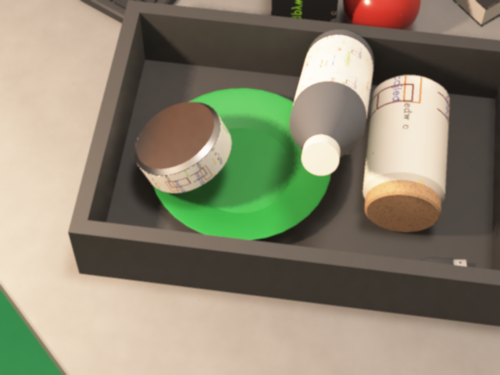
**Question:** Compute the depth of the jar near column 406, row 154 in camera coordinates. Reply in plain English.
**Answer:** The distance from the camera to the jar near column 406, row 154 comes out to 966 millimetres.

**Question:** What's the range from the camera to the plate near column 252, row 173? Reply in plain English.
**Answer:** The plate near column 252, row 173 sits 1037 millimetres from the camera.

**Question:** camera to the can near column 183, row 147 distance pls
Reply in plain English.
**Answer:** Measured from the camera, the can near column 183, row 147 is 971 millimetres away.

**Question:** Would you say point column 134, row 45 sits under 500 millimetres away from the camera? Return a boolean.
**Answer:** false

